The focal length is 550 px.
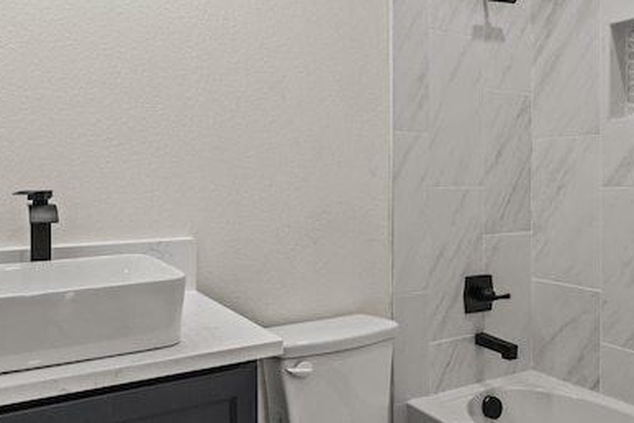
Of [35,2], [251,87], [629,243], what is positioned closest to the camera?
[35,2]

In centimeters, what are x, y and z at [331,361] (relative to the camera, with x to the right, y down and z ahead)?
(4, 41, 156)

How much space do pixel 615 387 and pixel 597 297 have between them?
0.31 metres

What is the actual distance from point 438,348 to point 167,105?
1.28m

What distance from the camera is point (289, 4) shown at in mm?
1661

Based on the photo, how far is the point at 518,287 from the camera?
88.3 inches

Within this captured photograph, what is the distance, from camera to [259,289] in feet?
5.45

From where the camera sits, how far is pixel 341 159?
1.79m

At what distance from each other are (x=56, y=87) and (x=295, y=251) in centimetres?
83

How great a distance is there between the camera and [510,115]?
2176mm

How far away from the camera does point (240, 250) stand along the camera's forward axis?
1620 millimetres

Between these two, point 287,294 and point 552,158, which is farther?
point 552,158

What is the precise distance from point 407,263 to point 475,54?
2.67 ft

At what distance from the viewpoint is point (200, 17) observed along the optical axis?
4.95 ft

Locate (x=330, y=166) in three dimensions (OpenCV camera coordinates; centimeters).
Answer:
(4, -15, 177)

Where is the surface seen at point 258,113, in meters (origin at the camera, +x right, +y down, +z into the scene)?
(-0.18, -0.29, 1.62)

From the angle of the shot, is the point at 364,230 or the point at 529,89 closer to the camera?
the point at 364,230

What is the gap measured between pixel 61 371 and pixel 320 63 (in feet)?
3.87

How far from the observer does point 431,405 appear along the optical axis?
196 cm

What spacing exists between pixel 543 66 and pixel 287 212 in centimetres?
122

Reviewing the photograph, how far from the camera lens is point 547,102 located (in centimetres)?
218

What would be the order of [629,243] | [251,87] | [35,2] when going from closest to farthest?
[35,2], [251,87], [629,243]

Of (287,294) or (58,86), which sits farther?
(287,294)
